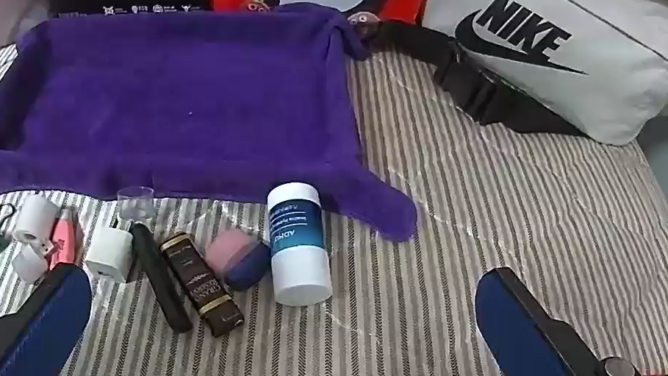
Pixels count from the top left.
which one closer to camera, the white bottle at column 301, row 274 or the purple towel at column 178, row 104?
the white bottle

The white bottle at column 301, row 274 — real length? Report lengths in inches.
about 3.2in

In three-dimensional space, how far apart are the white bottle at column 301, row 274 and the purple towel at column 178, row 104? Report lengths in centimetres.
about 20.9cm

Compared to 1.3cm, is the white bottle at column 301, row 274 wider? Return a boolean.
true

